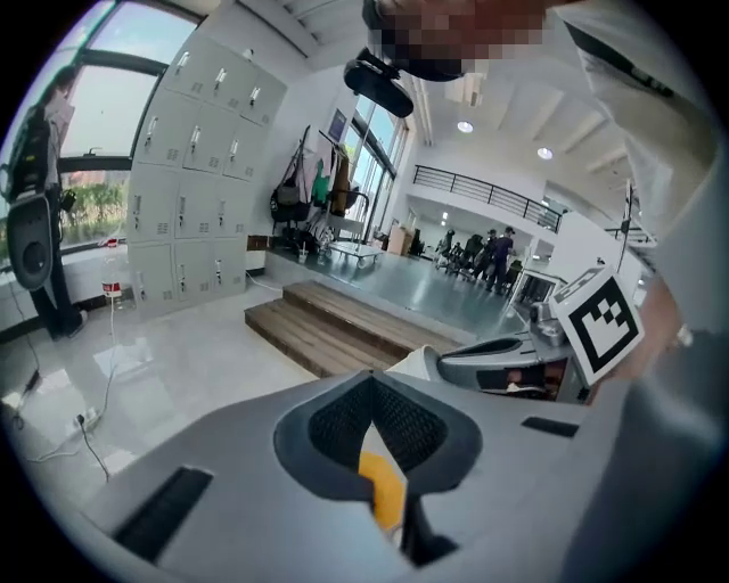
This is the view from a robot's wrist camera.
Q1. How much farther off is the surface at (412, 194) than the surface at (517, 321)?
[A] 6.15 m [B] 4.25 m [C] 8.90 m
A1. [B] 4.25 m

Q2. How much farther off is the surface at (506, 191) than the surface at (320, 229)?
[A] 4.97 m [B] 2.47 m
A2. [B] 2.47 m

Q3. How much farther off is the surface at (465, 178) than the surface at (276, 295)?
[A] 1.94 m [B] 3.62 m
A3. [B] 3.62 m

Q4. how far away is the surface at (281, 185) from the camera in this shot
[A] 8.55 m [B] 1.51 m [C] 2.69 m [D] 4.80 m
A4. [B] 1.51 m

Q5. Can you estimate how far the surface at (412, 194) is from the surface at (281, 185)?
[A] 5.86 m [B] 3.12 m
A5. [A] 5.86 m

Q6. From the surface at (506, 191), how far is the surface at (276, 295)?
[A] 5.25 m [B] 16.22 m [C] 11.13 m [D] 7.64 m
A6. [D] 7.64 m

